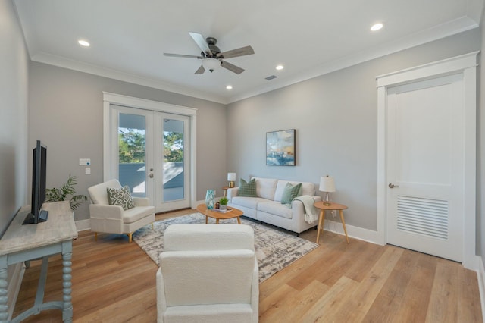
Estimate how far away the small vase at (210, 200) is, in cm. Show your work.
Opposite edges: (210, 189), (210, 209)
Physical size ≈ 33.3 cm
Size in the image = 209 - 189 = 20 px
Focal length ≈ 210 px
Distance = focal length × physical size / size in the image = 210 × 33.3 / 20 = 349.6 cm
